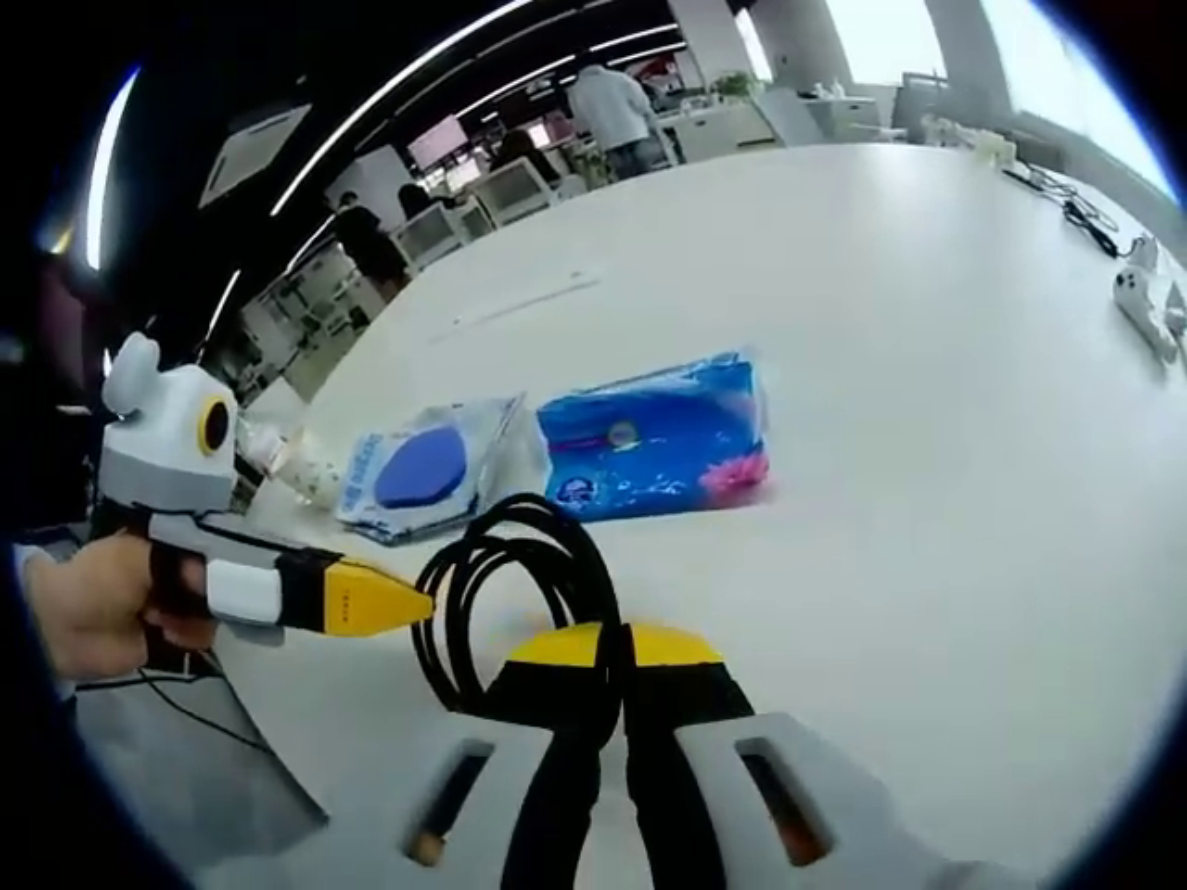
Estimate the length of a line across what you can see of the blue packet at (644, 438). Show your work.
True size ≈ 12.4 cm
Endpoints: (548, 450), (764, 425)
Size in pixels = √((764 − 548)² + (450 − 425)²) = 217 px
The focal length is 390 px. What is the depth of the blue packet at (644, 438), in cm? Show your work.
Distance from the camera = focal length × true size / size in pixels = 390 × 12.4 / 217 = 22.3 cm
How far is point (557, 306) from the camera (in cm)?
41.9
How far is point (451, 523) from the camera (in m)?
0.255
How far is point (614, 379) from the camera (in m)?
0.291
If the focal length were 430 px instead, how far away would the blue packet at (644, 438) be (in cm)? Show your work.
Distance from the camera = focal length × true size / size in pixels = 430 × 12.4 / 217 = 24.6 cm
